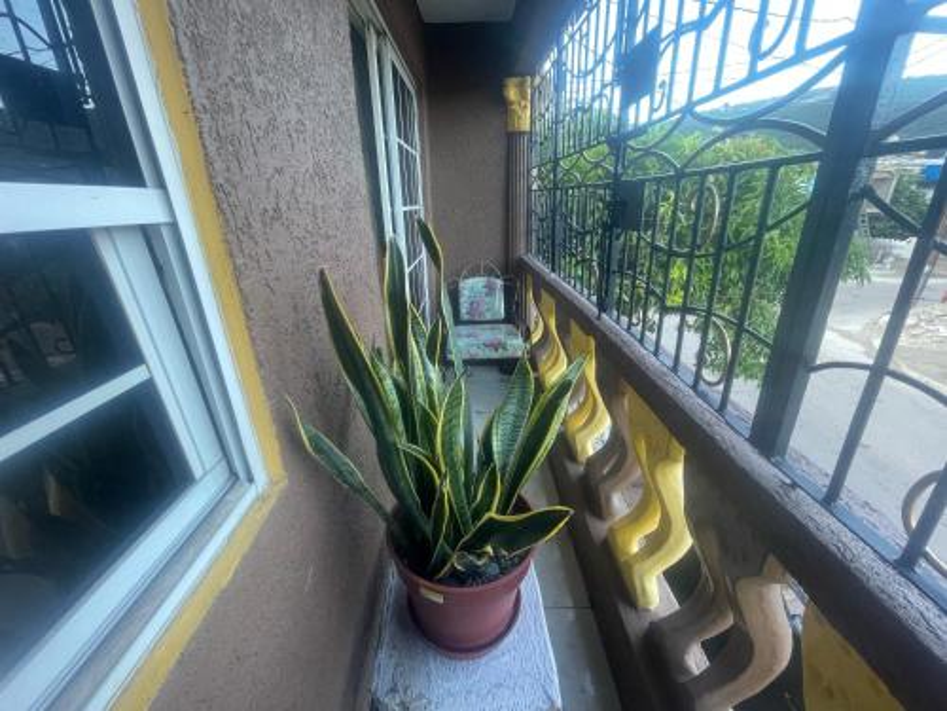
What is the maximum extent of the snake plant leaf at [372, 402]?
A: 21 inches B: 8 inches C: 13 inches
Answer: A: 21 inches
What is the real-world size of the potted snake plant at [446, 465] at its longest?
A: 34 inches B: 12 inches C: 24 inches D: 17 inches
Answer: A: 34 inches
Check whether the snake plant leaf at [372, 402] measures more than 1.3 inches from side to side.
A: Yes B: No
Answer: A: Yes
